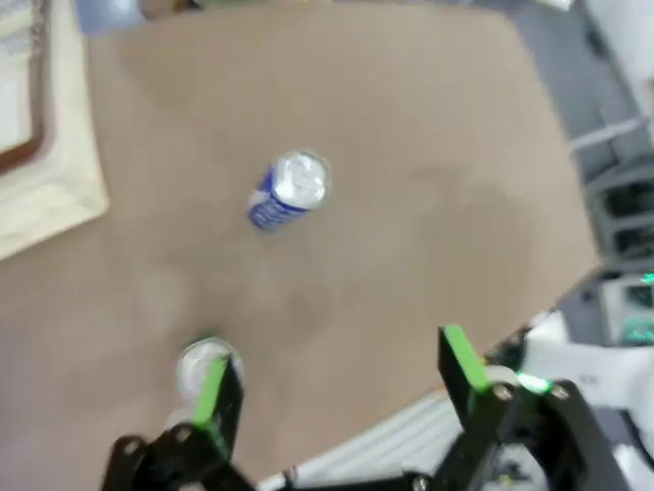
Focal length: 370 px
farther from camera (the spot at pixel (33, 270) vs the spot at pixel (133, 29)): The spot at pixel (133, 29).
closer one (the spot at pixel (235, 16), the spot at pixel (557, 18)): The spot at pixel (235, 16).
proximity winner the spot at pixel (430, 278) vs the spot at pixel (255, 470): The spot at pixel (255, 470).
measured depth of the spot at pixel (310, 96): 46 centimeters.
